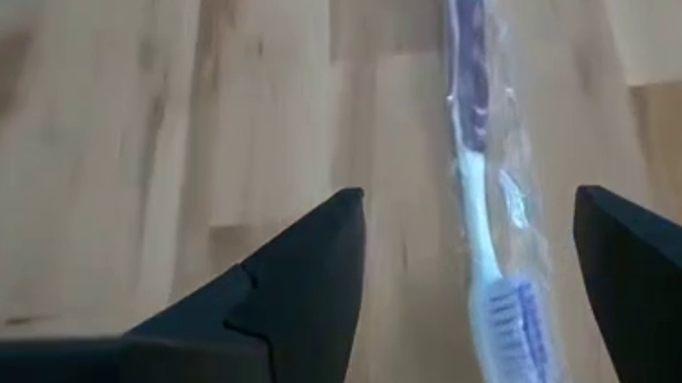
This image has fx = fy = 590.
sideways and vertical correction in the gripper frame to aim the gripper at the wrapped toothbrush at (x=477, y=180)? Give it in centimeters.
0.5 centimeters to the right; 2.3 centimeters down
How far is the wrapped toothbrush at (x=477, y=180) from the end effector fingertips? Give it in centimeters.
~5.8 centimeters
